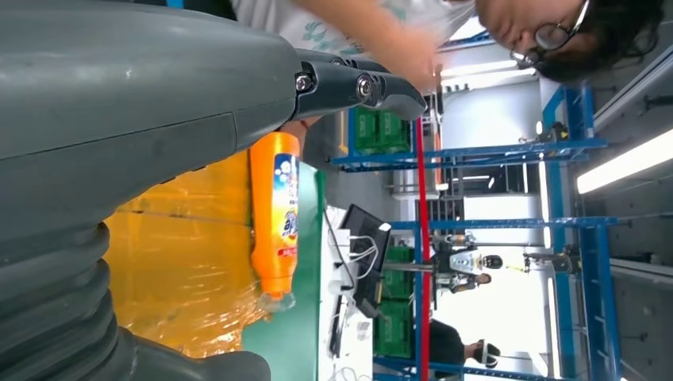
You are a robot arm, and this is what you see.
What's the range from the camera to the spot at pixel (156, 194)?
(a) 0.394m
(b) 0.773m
a
